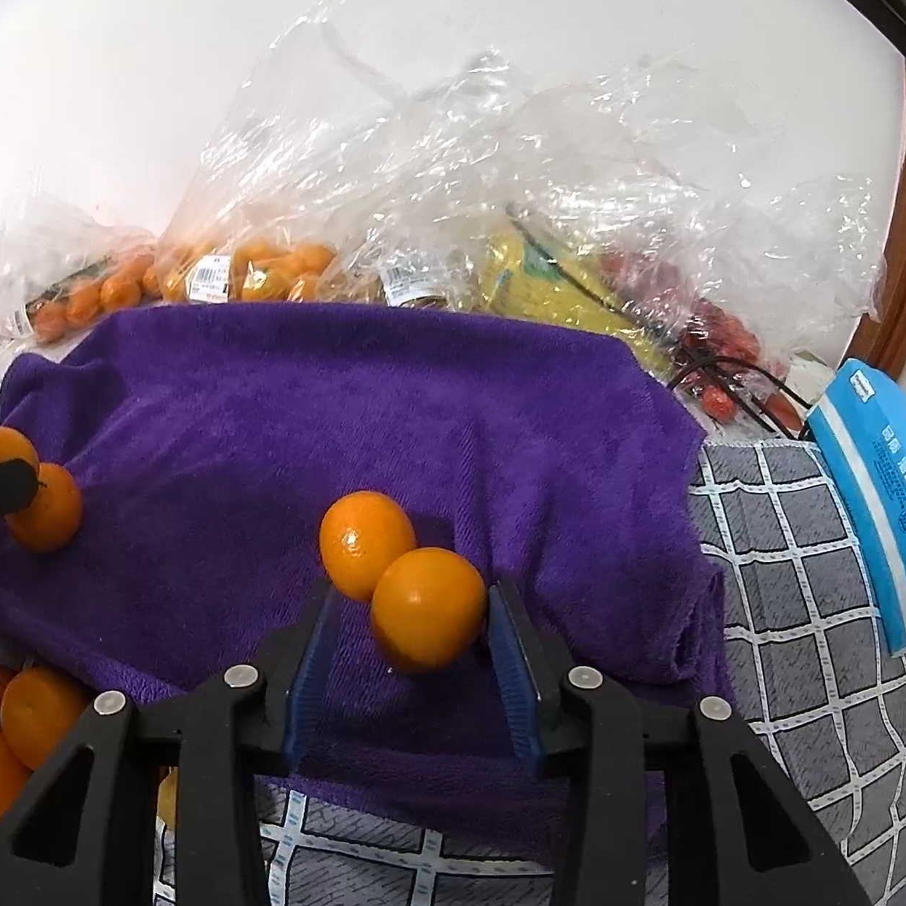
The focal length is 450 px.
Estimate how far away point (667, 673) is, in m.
0.099
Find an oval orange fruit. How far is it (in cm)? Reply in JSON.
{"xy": [430, 595], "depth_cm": 11.1}
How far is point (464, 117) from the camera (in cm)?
23.6
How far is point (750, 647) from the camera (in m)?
0.131
